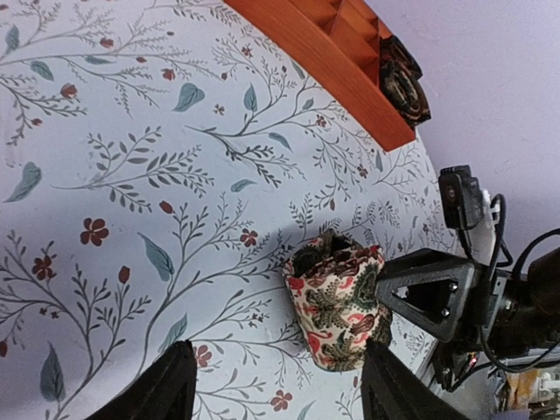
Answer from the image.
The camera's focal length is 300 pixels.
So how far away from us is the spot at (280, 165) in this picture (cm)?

About 24.9 cm.

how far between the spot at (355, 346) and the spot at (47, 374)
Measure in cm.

About 18.1 cm.

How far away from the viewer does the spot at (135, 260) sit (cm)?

About 15.5 cm.

